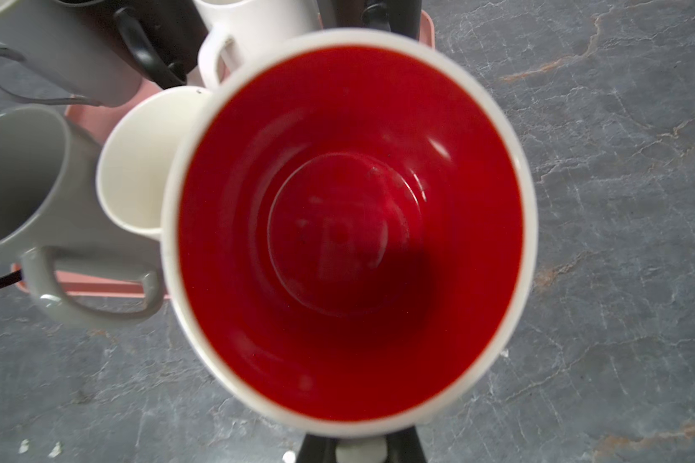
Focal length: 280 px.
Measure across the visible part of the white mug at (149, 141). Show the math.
Actual size ≈ 7.6 cm
Edges: (119, 226), (168, 89)
Apparent size = √((168 - 119)² + (226 - 89)²) = 145 px
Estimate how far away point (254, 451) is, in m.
0.201
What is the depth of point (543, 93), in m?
0.245
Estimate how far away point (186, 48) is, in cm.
24.5
